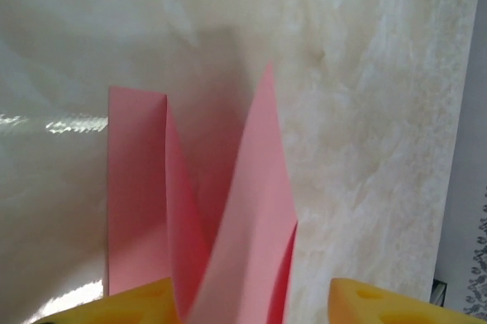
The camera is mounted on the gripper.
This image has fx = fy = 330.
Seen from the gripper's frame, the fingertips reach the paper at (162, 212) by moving 35 millimeters to the left, 9 millimeters up and 28 millimeters forward.
